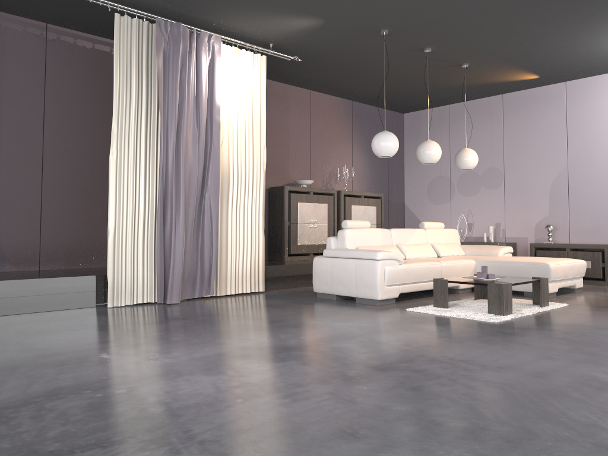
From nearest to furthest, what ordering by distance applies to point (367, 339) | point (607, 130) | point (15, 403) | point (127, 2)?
point (15, 403) < point (367, 339) < point (127, 2) < point (607, 130)

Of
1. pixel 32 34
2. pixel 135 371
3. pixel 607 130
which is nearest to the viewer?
pixel 135 371

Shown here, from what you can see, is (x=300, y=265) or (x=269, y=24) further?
(x=300, y=265)

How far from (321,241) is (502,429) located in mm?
6033

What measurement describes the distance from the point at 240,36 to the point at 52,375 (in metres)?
4.53

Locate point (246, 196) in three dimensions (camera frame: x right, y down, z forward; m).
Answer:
(-0.67, -0.07, 6.11)

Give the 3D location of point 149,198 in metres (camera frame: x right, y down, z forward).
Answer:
(-1.56, -0.03, 5.30)

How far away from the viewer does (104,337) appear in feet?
11.8

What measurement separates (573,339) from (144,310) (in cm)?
350

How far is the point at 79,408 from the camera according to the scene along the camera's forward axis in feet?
7.08

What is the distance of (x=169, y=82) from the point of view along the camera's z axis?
5.31m

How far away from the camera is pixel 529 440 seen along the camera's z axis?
184 cm

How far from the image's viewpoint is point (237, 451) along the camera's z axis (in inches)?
68.4

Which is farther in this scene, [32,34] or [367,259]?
[32,34]

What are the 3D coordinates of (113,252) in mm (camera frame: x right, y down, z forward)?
(-1815, 476, 5000)

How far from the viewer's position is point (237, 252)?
236 inches

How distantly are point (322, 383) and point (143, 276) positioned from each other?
3175 mm

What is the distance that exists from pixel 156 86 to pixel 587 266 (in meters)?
6.09

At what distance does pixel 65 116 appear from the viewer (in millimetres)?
5877

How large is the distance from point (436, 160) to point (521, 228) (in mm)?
2879

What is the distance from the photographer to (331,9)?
541cm

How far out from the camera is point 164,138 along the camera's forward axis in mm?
5311

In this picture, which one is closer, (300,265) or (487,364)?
(487,364)
